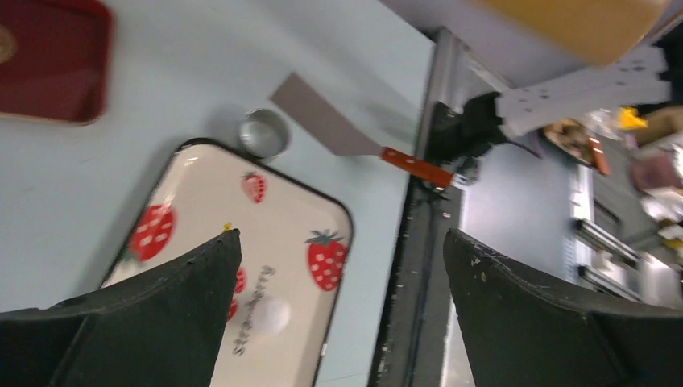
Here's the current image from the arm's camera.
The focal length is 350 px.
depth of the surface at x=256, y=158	47.6 cm
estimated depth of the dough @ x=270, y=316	42.3 cm
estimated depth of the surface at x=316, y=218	50.8 cm
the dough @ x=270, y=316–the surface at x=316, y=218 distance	15.0 cm
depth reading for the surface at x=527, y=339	8.1 cm
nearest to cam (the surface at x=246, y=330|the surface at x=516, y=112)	the surface at x=246, y=330
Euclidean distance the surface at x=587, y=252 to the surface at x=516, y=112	55.3 cm
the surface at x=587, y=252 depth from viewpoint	85.7 cm
